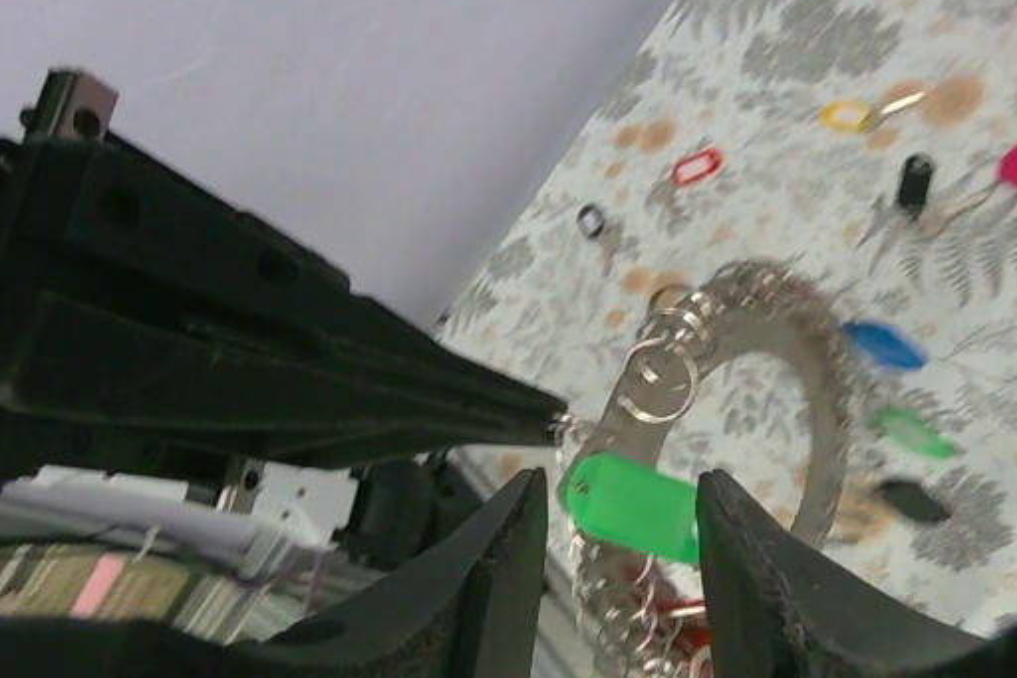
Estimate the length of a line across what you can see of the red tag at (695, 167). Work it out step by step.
Actual size ≈ 4.7 cm
Edges: (674, 177), (721, 156)
Size in the image = √((721 − 674)² + (177 − 156)²) = 51 px
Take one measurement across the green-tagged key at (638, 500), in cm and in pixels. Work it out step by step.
Actual size ≈ 2.2 cm
Edges: (625, 545), (649, 467)
Size in the image = √((649 − 625)² + (545 − 467)²) = 82 px
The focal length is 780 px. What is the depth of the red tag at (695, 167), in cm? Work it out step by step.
Distance from the camera = focal length × actual size ÷ size in the image = 780 × 4.7 ÷ 51 = 71.9 cm
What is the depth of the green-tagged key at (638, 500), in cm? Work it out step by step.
Distance from the camera = focal length × actual size ÷ size in the image = 780 × 2.2 ÷ 82 = 20.9 cm
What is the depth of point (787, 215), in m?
0.626
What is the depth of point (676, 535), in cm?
21.6
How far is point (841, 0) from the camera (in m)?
0.681
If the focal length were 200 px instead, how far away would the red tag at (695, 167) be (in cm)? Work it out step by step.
Distance from the camera = focal length × actual size ÷ size in the image = 200 × 4.7 ÷ 51 = 18.4 cm
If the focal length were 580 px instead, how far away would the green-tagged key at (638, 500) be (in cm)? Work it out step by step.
Distance from the camera = focal length × actual size ÷ size in the image = 580 × 2.2 ÷ 82 = 15.6 cm
